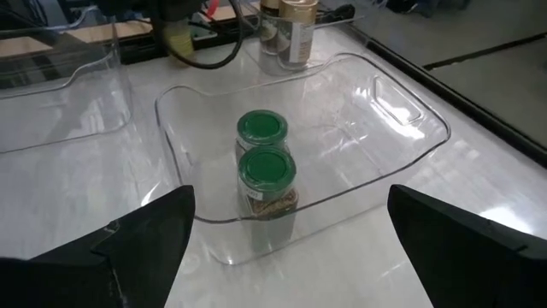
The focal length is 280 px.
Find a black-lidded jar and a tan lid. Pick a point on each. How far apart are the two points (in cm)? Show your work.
Black-lidded jar: at (270, 43), depth ≈ 49.5 cm
Tan lid: at (291, 12), depth ≈ 43.1 cm
Difference across the image ≈ 4.1 cm
Depth difference = 49.5 - 43.1 = 6.4 cm
Straight-line distance = √(difference across the image² + depth difference²) = √(4.1² + 6.4²) = 7.6 cm
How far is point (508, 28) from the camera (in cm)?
273.2
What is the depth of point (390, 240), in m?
0.296
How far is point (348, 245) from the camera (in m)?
0.290
